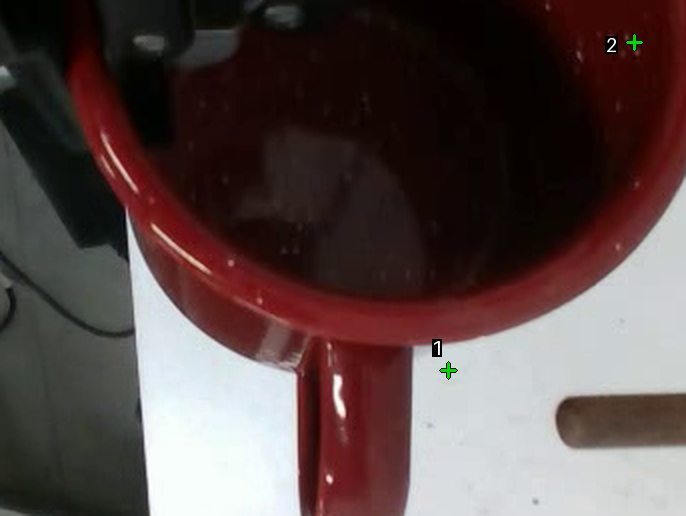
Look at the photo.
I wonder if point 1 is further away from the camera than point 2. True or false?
true
